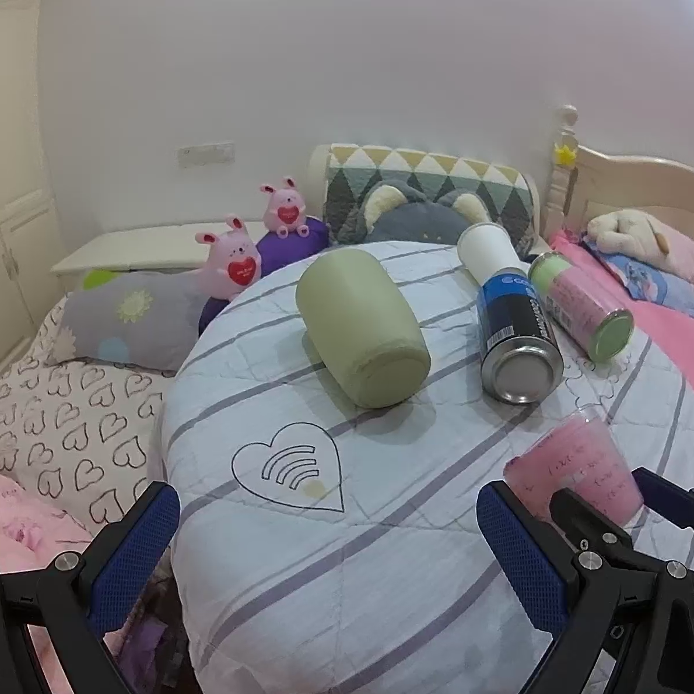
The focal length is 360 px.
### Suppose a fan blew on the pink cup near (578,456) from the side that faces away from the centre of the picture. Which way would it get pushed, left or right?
left

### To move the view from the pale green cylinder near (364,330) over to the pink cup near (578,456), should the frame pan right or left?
right

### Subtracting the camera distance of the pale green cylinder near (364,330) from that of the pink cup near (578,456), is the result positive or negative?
negative

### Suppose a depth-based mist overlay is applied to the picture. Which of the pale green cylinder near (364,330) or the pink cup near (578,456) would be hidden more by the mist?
the pale green cylinder

